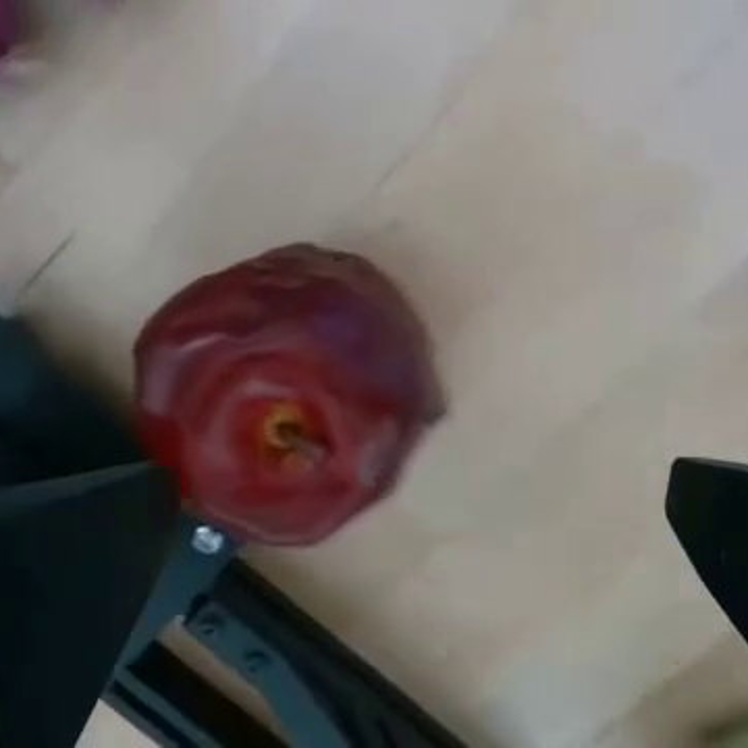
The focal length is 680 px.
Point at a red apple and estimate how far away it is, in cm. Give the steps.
Pixel: (285, 395)
Edge pixels: (203, 276), (368, 503)
Span in the image = √((368 − 203)² + (503 − 276)²) = 281 px
Actual span ≈ 6.6 cm
Depth = focal length × actual span ÷ span in the image = 680 × 6.6 ÷ 281 = 16.0 cm
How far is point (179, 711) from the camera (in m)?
0.270
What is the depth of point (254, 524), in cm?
16.0
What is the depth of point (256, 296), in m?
0.153
